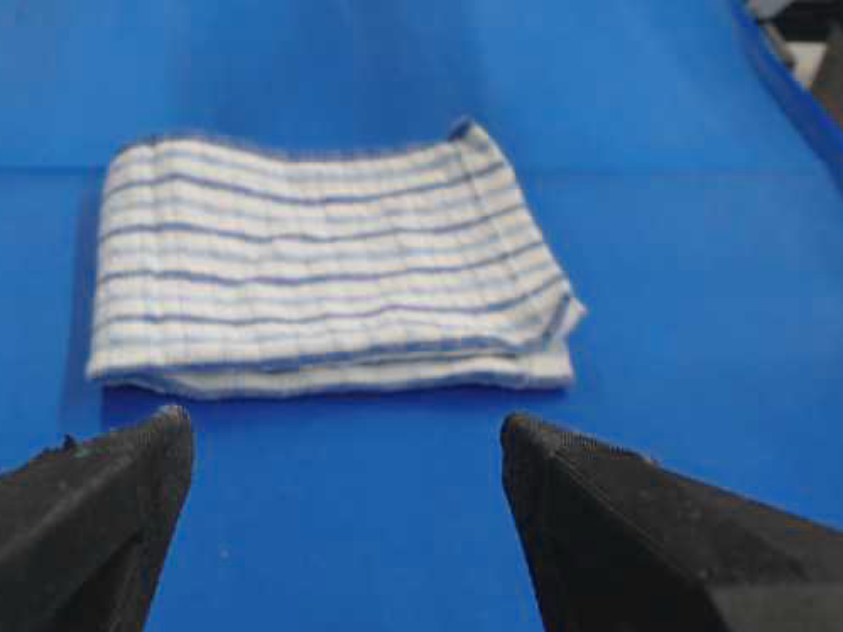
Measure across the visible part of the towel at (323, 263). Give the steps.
Physical size ~ 18.2 cm
Edge pixels: (96, 271), (552, 255)
Apparent size = sqrt((552 - 96)**2 + (271 - 255)**2) = 456 px
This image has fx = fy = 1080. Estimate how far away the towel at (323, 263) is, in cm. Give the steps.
Distance from the camera = focal length * physical size / apparent size = 1080 * 18.2 / 456 = 43.1 cm
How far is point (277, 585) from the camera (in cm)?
33.6
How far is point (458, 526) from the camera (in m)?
0.357
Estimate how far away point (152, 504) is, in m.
0.144
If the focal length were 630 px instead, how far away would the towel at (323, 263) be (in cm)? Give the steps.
Distance from the camera = focal length * physical size / apparent size = 630 * 18.2 / 456 = 25.1 cm
